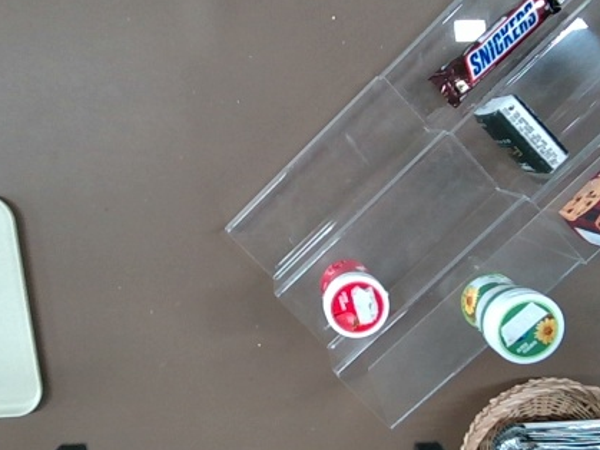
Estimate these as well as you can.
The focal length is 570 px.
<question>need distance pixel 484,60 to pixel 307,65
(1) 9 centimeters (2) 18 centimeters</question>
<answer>2</answer>
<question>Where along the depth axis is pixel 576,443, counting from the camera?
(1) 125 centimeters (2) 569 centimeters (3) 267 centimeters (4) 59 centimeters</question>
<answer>4</answer>
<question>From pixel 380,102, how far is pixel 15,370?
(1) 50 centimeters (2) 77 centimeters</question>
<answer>1</answer>
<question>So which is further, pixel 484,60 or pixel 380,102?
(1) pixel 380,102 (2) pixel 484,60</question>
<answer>1</answer>
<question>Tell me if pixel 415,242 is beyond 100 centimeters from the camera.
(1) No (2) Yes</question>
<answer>1</answer>
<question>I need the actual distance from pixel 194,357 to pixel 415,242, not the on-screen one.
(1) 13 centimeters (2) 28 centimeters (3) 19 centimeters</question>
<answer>2</answer>
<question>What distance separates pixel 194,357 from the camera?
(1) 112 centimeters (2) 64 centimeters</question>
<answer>2</answer>
